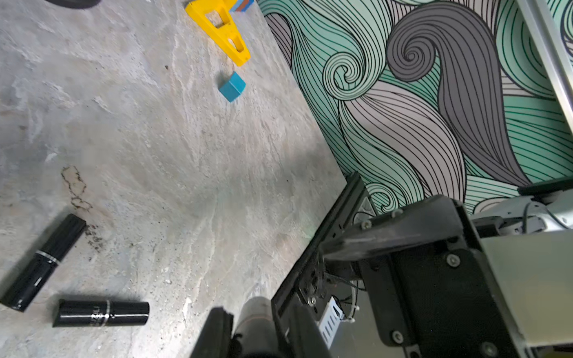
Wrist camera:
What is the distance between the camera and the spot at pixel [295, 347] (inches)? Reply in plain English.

The depth of the spot at pixel [295, 347] is 2.9 in.

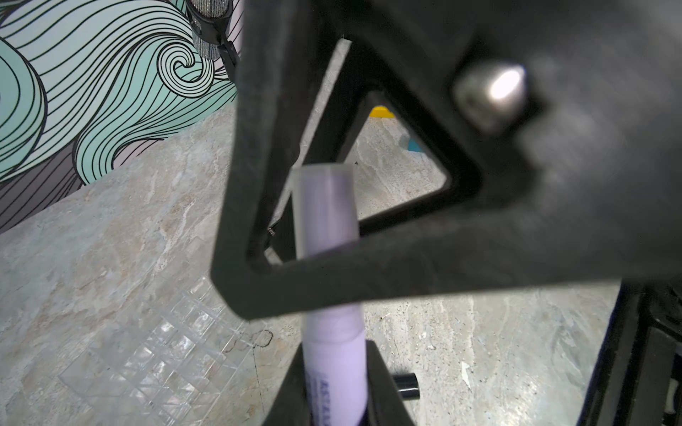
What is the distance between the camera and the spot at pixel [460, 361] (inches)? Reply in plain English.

The depth of the spot at pixel [460, 361] is 9.4 in.

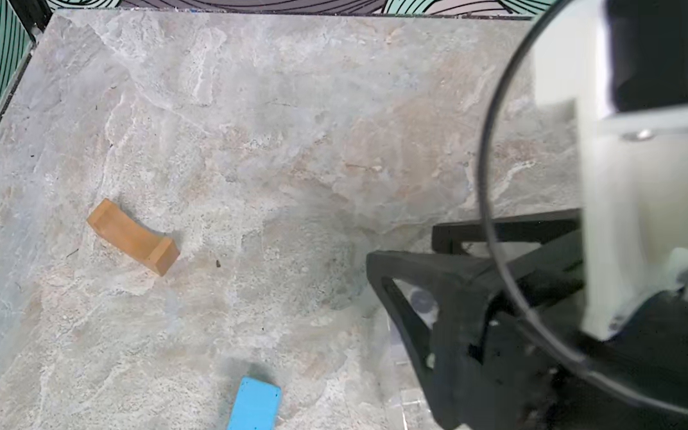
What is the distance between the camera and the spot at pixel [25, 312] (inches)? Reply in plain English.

The depth of the spot at pixel [25, 312] is 12.1 in.

